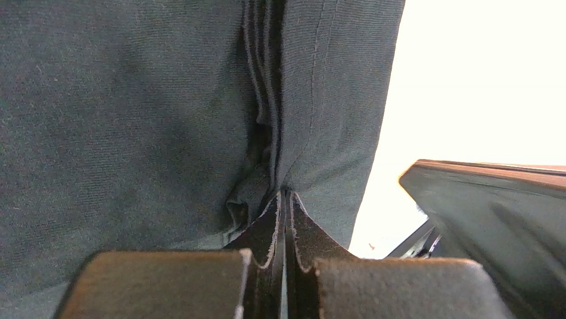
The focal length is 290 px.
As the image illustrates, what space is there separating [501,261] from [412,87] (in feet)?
0.375

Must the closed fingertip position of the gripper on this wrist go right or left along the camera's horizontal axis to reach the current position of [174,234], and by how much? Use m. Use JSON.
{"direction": "left", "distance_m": 0.046}

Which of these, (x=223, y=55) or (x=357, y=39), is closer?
(x=223, y=55)

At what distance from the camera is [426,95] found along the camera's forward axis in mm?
200

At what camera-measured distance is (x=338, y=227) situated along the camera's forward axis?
7.09 inches

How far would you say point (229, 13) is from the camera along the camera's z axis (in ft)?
0.307

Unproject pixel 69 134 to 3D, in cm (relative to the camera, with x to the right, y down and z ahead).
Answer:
(-6.4, -0.8, 8.4)

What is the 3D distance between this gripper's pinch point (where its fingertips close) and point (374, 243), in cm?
15.9

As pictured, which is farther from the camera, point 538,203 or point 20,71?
point 538,203

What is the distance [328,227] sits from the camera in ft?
0.572

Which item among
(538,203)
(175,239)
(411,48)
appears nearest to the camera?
(538,203)

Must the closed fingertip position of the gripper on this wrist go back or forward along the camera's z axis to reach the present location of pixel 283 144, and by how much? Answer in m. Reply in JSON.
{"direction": "back", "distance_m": 0.033}

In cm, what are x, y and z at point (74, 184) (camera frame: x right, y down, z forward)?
(-6.8, 0.7, 9.0)

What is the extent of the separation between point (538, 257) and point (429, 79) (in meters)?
0.129

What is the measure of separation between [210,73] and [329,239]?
67 mm

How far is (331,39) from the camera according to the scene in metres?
0.115

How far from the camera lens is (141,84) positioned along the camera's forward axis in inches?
3.47

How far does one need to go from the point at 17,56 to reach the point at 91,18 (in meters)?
0.020

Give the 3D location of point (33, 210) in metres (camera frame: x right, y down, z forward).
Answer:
(-0.078, 0.015, 0.087)

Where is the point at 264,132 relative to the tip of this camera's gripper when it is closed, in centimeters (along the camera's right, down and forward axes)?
(-0.9, -3.2, -2.7)

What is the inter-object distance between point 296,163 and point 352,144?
0.115ft

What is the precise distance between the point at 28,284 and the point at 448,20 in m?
0.240

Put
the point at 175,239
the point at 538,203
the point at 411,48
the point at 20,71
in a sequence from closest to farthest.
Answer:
1. the point at 20,71
2. the point at 538,203
3. the point at 175,239
4. the point at 411,48

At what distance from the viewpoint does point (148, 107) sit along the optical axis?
92 millimetres

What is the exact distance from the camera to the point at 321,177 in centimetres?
14.7

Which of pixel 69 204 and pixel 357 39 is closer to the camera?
pixel 69 204

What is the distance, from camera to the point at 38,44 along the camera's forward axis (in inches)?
2.83
